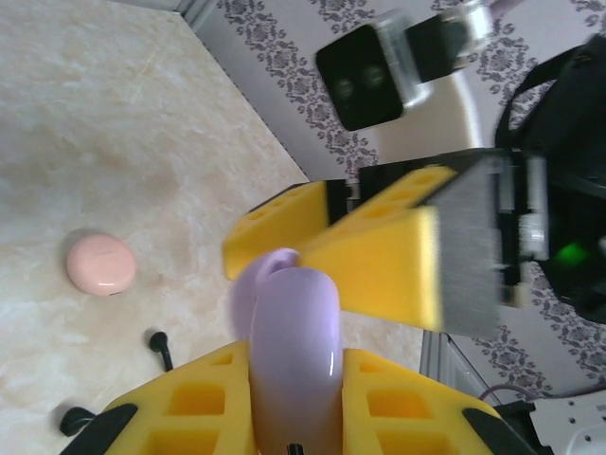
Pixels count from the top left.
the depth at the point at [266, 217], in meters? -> 0.158 m
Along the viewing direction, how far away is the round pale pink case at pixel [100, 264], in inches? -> 10.9 in
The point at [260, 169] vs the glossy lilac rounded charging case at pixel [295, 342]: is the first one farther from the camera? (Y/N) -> Y
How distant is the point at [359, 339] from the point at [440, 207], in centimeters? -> 43.9 cm
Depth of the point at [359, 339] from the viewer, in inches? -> 20.1 in
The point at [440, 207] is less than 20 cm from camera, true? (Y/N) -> Y
